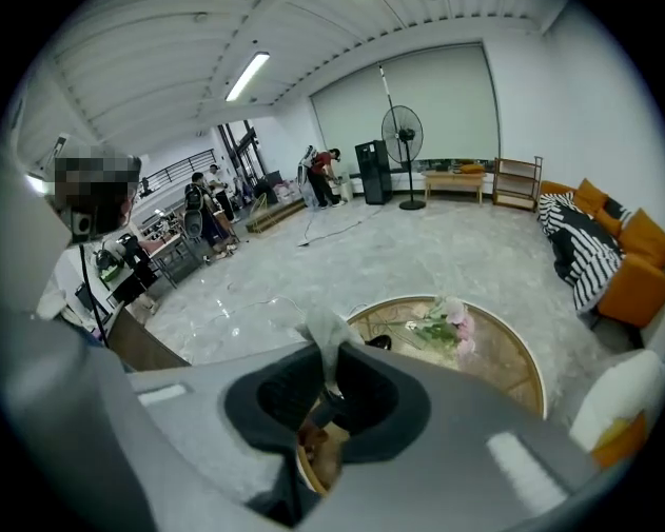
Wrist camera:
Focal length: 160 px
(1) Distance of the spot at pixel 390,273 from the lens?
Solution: 124.9 centimetres
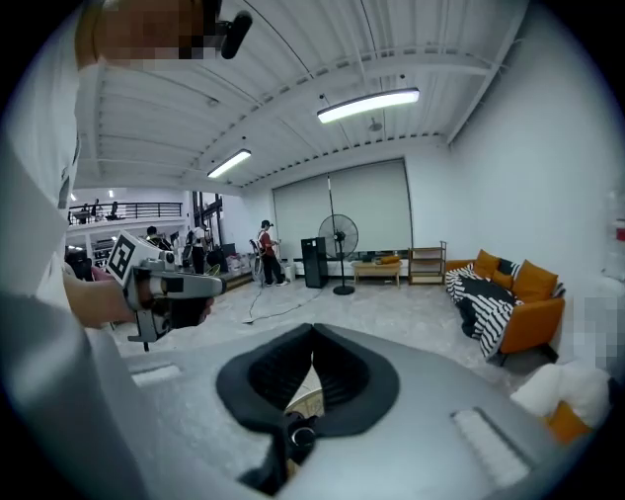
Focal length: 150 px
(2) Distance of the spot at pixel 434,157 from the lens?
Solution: 225.6 centimetres
